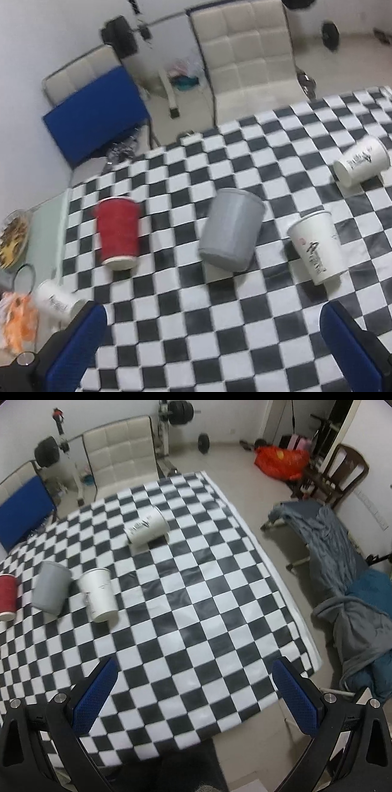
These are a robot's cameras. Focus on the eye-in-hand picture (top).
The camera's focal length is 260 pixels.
Measure longest side of the red cup at pixel (117,231). Measure in m. Around 0.126 m
Say which is more distant from the camera: the red cup at pixel (117,231) or the white printed cup at pixel (317,247). The red cup
Work out how far the checkered tablecloth at pixel (210,363) is from the camera's viewpoint. Measure in m. Around 0.351 m
